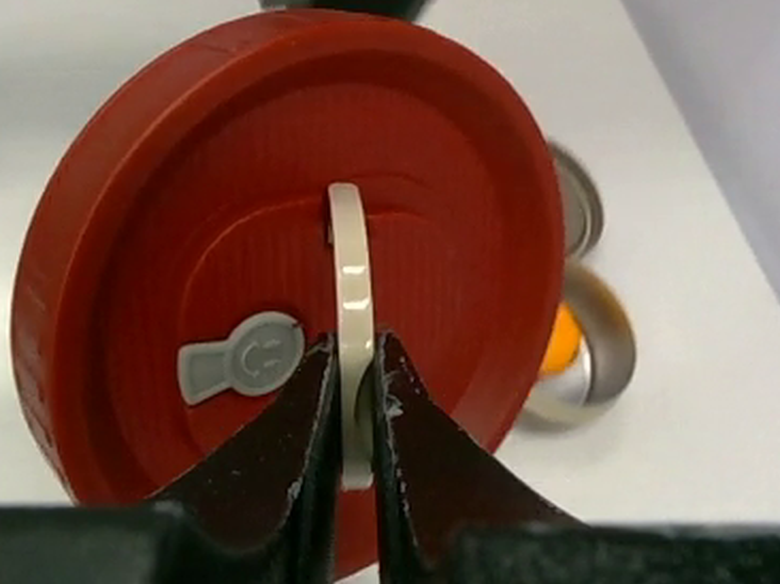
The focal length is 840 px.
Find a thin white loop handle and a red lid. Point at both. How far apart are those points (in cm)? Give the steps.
Thin white loop handle: at (348, 261), depth ≈ 13.4 cm
Red lid: at (175, 195), depth ≈ 13.8 cm
Offset across the image ≈ 3.1 cm
Depth offset = 13.8 - 13.4 = 0.4 cm
Distance = sqrt(offset across the image^2 + depth offset^2) = sqrt(3.1^2 + 0.4^2) = 3.1 cm
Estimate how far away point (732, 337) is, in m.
0.671
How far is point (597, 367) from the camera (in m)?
0.582
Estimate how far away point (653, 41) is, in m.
0.821
